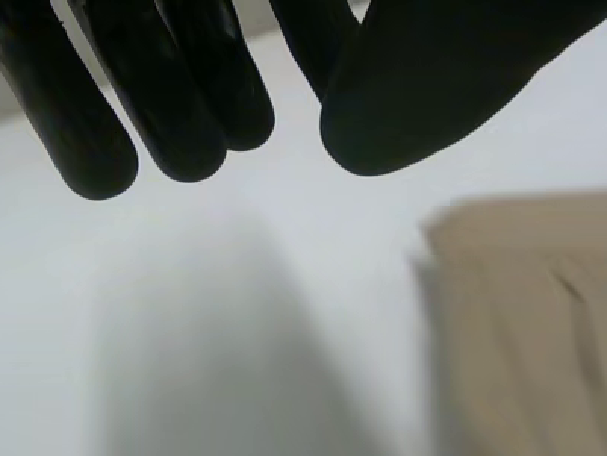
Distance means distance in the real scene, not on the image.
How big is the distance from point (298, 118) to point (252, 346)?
0.218 meters

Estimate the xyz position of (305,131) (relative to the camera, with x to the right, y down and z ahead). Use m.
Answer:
(0.001, -0.067, 0.406)

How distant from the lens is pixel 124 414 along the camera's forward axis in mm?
233

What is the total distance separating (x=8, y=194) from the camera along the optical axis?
0.440 meters

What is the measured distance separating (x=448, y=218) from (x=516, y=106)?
114mm

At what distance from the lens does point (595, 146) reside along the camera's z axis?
31.2 centimetres

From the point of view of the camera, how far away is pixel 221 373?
24.2cm

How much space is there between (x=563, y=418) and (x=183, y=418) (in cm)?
13.2

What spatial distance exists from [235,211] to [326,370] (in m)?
0.134

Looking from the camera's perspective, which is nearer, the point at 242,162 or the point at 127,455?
the point at 127,455

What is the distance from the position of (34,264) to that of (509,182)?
269 mm

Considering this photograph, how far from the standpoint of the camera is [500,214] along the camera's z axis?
0.286 metres

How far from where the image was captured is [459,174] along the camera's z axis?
1.044 ft

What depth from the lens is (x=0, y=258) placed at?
358 mm

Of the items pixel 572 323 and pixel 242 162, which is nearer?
pixel 572 323

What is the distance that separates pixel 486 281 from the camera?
0.254 meters

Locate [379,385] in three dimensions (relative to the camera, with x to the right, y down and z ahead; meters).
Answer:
(0.027, 0.057, 0.225)

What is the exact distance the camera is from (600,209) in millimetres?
273

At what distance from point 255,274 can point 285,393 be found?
0.244 ft

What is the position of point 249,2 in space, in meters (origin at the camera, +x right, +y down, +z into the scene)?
(-0.059, -0.243, 0.622)

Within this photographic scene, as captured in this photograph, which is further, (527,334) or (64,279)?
(64,279)
